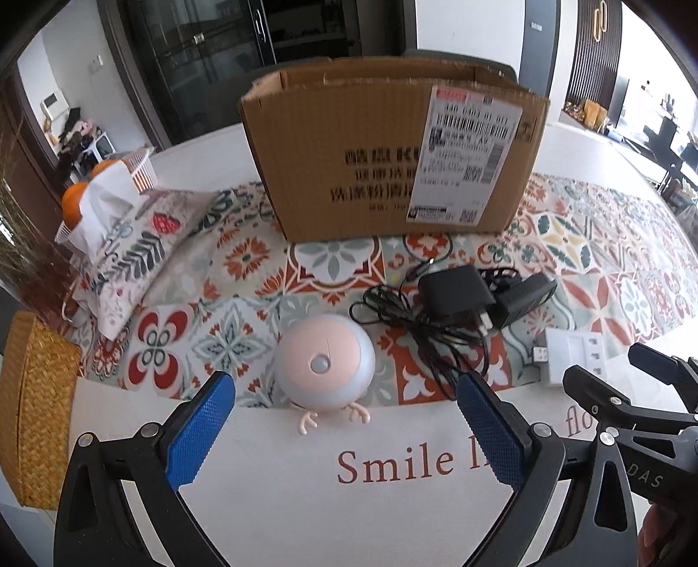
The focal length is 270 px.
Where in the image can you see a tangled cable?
(452, 294)

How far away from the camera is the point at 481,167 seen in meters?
0.189

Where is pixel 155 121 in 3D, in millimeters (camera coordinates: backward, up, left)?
(-1119, 1021, 1180)

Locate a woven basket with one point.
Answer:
(34, 403)

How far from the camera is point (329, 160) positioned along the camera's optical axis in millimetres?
188

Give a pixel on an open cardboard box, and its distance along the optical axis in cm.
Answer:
(393, 148), 18.1 cm

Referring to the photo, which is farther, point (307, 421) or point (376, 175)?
point (376, 175)

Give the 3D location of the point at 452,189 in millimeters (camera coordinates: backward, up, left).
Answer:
(-210, 81, -89)

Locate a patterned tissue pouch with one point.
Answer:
[129, 245]

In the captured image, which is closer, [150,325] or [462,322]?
[462,322]

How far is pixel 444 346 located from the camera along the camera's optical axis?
0.652ft

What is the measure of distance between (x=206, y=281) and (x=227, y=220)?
95 mm

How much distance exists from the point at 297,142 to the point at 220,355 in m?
0.186

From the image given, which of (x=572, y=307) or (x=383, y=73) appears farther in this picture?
(x=383, y=73)

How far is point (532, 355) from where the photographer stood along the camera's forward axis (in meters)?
0.185

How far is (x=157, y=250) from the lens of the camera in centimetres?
25.6

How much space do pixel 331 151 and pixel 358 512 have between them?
25.9 centimetres

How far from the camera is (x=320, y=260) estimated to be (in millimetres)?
259

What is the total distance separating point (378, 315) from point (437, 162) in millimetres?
128

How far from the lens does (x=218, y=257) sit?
27.9 cm

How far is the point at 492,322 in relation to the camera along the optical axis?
0.663 ft
